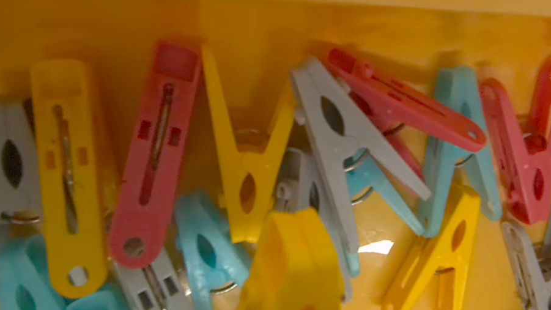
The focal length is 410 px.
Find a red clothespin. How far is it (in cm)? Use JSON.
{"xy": [142, 214], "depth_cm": 10.0}
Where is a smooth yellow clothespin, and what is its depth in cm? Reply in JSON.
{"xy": [77, 164], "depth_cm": 9.8}
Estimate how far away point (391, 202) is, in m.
0.133
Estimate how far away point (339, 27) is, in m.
0.120
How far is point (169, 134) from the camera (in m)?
0.103
